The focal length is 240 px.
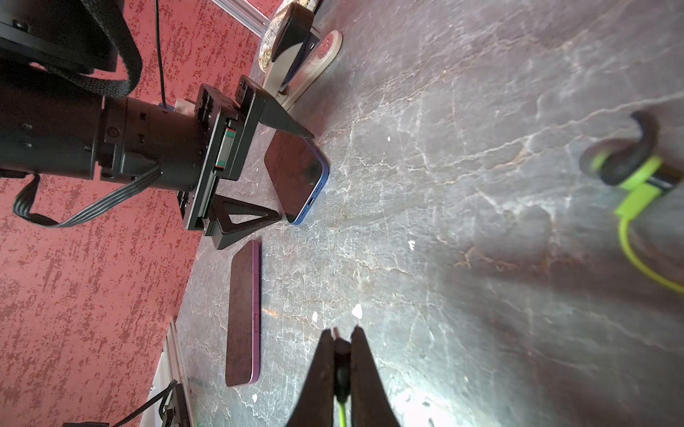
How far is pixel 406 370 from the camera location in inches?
5.27

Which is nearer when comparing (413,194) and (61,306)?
(413,194)

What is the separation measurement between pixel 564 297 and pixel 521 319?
0.018 m

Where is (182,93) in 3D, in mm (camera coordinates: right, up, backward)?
(-359, 248, -553)

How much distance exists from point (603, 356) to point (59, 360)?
77.7 centimetres

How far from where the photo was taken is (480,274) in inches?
4.67

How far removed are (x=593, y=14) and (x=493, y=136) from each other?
6.1 centimetres

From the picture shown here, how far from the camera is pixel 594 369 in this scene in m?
0.085

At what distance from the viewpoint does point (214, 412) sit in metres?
0.298

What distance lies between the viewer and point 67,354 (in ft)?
1.553

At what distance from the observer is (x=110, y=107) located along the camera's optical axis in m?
0.147

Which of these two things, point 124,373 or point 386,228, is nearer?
point 386,228

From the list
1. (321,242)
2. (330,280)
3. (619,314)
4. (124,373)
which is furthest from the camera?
(124,373)

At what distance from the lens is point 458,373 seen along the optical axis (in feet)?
0.378

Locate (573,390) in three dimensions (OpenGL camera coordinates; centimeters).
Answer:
(8.6, -6.2, -8.7)

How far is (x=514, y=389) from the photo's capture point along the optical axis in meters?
0.099

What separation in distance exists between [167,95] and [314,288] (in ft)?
1.876
